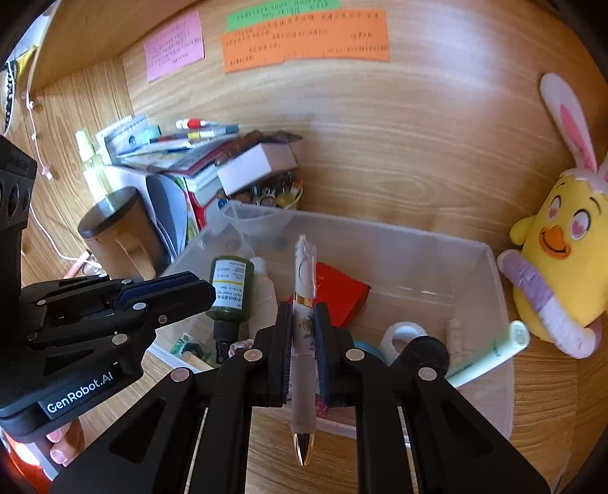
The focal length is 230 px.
The camera's distance to point (141, 159) is greater than its distance to point (319, 310) by 121 mm.
